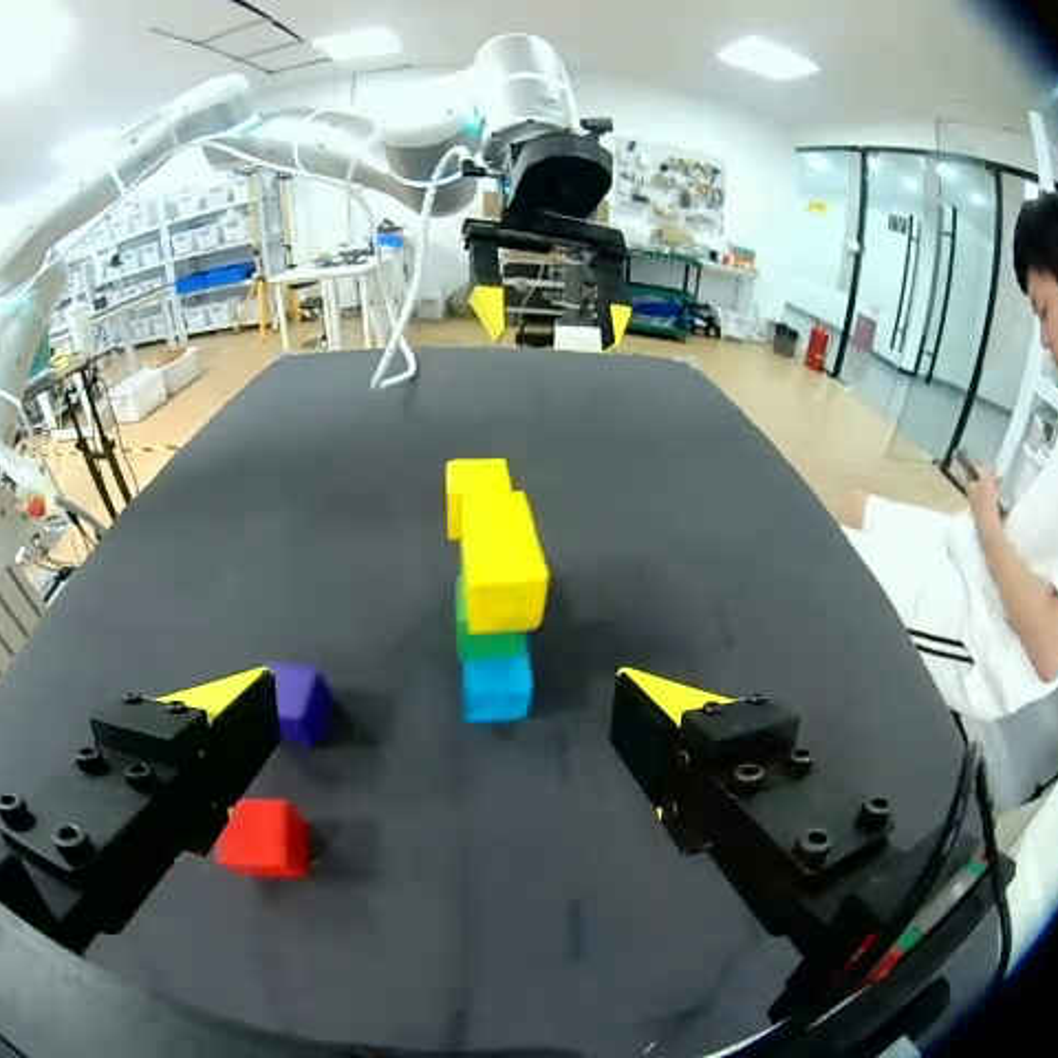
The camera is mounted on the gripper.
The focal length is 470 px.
is the yellow cube near (503, 560) over 7.9 cm wide
Answer: No.
What's the range from the camera to the yellow cube near (503, 560), in centimetres?
Answer: About 18.3 cm.
Estimate how far from the lens the rigid-looking red cube near (263, 843) is. Answer in centimetres.
Answer: About 13.5 cm.
